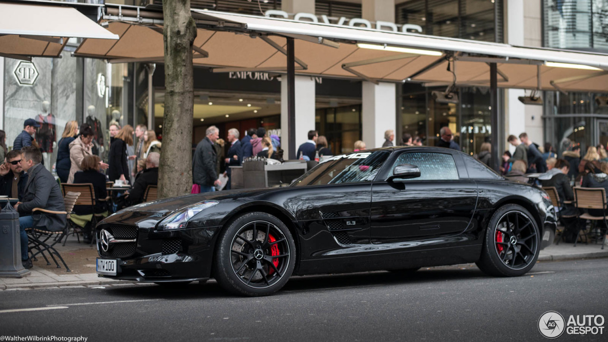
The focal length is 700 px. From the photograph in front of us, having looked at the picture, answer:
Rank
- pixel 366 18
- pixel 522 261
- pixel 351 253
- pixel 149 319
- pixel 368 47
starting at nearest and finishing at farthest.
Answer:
pixel 149 319 < pixel 351 253 < pixel 522 261 < pixel 368 47 < pixel 366 18

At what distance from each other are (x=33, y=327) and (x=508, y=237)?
17.4ft

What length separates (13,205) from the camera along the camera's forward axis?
8.91 metres

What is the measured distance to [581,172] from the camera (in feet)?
44.1

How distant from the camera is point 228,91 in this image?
22.8 meters

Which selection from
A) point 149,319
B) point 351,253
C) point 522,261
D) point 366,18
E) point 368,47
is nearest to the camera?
point 149,319

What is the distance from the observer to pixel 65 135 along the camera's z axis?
12484 millimetres

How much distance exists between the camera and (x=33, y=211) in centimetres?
834

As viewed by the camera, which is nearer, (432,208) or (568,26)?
(432,208)

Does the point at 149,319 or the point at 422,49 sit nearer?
the point at 149,319

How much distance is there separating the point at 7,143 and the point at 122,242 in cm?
1038

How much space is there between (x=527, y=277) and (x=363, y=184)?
8.22 feet

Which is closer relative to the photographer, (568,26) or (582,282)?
(582,282)

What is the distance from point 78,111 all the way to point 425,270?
11.2 meters

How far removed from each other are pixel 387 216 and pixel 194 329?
2.74 m

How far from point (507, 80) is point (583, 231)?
3535mm

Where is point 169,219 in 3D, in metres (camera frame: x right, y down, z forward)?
(-1.18, 0.43, 6.21)

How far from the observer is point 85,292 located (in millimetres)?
6938

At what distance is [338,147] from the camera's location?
87.6ft

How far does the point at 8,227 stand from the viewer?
771 cm

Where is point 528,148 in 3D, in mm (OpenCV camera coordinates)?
(5259, -529, 16500)

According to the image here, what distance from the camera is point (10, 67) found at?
15.8 metres

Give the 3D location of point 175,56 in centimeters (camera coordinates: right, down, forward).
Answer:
(-169, -150, 922)
